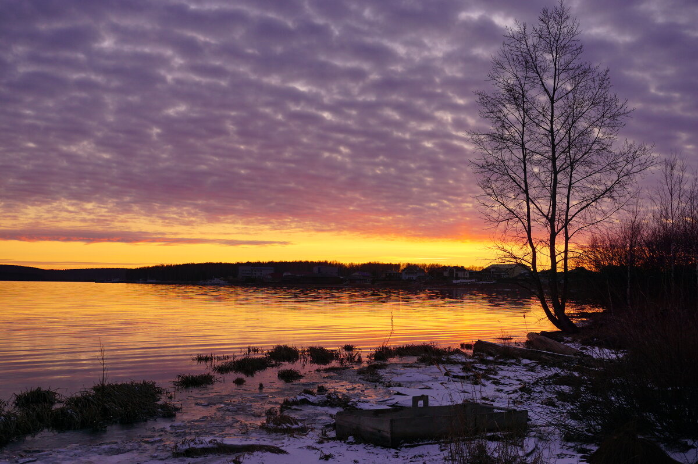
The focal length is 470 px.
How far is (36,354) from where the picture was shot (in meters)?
19.2

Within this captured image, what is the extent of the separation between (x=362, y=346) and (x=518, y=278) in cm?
777

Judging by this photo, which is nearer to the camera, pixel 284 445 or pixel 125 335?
pixel 284 445

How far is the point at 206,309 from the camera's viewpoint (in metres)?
45.0

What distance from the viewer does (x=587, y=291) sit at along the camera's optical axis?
25.5 metres

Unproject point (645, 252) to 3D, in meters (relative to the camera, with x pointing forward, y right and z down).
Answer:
(22.05, 13.84, 0.96)

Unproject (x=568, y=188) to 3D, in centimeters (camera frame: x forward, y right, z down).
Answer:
(2067, 962, -192)

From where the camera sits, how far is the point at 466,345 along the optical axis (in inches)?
865

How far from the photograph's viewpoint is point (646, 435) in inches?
260

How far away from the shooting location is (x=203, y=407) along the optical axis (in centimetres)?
1118

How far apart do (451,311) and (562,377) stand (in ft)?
125

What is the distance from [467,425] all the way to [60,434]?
777 cm

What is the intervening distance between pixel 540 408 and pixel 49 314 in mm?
39049

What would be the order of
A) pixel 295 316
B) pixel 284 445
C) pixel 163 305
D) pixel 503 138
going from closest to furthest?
pixel 284 445, pixel 503 138, pixel 295 316, pixel 163 305

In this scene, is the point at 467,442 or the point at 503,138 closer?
the point at 467,442

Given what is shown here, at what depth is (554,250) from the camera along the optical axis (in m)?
20.8

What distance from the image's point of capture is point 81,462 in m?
7.55

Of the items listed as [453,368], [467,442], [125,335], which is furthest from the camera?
[125,335]

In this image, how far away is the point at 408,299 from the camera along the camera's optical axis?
224 ft

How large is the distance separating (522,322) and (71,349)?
29548 millimetres

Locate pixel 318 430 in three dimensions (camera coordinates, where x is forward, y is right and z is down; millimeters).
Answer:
(9094, -588, 3827)

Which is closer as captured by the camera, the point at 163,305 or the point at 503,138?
the point at 503,138

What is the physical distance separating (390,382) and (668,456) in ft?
28.0
